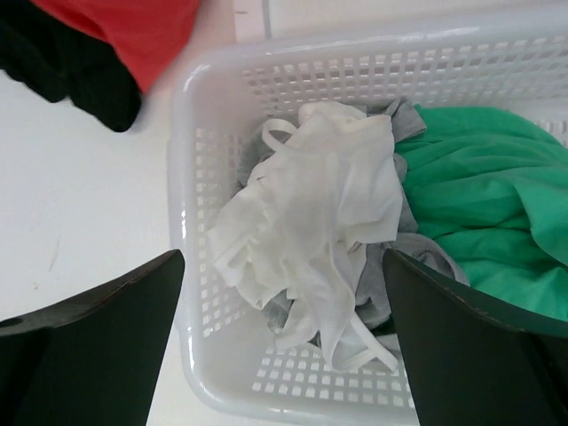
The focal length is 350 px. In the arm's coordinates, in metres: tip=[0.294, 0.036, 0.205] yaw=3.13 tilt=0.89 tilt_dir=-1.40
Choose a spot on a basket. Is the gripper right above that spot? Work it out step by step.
Basket: at (182, 177)
Going straight down, the gripper lands at: (309, 242)
Error right in the image ≈ -0.096 m
Error up in the image ≈ 0.045 m
Image right, in the arm's axes = (cos(yaw), sin(yaw)) = (cos(3.13), sin(3.13)) = (-1.000, 0.012)
Image up, in the arm's axes = (-sin(yaw), cos(yaw)) = (-0.012, -1.000)
Move = error right × image right + error up × image up = -0.096 × (-1.000, 0.012) + 0.045 × (-0.012, -1.000) = (0.095, -0.046) m
Goal = tip + move = (0.294, 0.036) + (0.095, -0.046) = (0.389, -0.010) m
Distance to move = √(0.095² + (-0.046)²) = 0.106 m
Lined up (within 0.02 m)? 0.106 ≥ 0.02, so no
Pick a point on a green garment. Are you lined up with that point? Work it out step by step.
Green garment: at (488, 196)
Going straight down, the gripper lands at: (309, 242)
Error right in the image ≈ 0.109 m
Error up in the image ≈ 0.029 m
Image right, in the arm's axes = (cos(yaw), sin(yaw)) = (cos(3.13), sin(3.13)) = (-1.000, 0.012)
Image up, in the arm's axes = (-sin(yaw), cos(yaw)) = (-0.012, -1.000)
Move = error right × image right + error up × image up = 0.109 × (-1.000, 0.012) + 0.029 × (-0.012, -1.000) = (-0.109, -0.028) m
Goal = tip + move = (0.294, 0.036) + (-0.109, -0.028) = (0.185, 0.008) m
Distance to move = √((-0.109)² + (-0.028)²) = 0.113 m
Lined up (within 0.02 m)? 0.113 ≥ 0.02, so no
